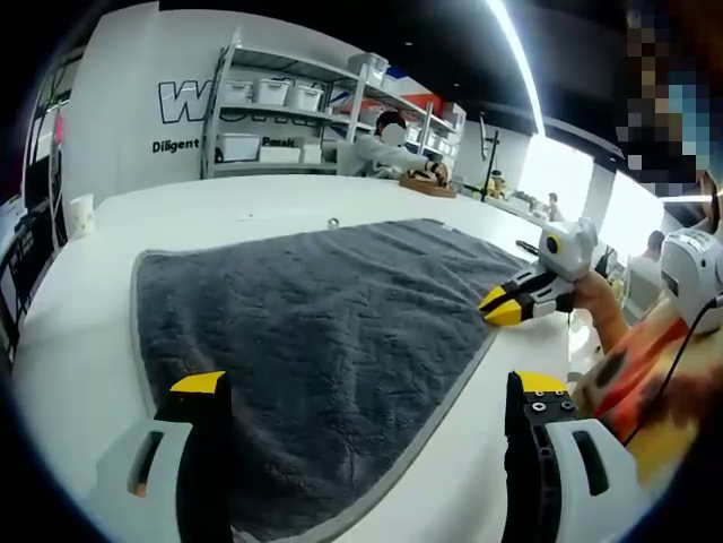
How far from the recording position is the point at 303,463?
0.102 metres

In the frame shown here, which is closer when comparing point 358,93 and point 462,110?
point 358,93

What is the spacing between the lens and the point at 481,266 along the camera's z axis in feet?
1.384

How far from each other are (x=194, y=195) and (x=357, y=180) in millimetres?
875

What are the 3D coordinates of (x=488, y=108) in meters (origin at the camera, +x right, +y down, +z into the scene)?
(2.824, -3.753, 4.045)

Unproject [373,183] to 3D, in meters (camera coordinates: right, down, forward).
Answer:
(0.038, -0.468, 1.234)

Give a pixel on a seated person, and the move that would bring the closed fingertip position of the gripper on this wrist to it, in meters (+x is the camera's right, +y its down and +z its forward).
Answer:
[390, 153], offset (0.159, -0.814, 1.298)

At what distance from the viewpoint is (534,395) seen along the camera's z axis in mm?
71

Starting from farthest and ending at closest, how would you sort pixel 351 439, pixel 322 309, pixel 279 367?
1. pixel 322 309
2. pixel 279 367
3. pixel 351 439

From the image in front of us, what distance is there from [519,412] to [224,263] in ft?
1.029

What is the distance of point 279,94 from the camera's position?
1.597 m

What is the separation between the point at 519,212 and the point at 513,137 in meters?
3.631

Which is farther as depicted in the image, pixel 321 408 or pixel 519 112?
pixel 519 112

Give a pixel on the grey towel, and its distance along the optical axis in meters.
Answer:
[316, 339], 0.198 meters

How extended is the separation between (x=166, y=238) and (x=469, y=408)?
475 mm

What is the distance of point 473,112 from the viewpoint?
4.527 metres

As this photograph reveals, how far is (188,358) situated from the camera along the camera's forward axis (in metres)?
0.141

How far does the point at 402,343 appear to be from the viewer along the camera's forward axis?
215mm

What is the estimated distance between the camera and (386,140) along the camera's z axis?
150.9cm

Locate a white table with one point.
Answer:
[79, 329]
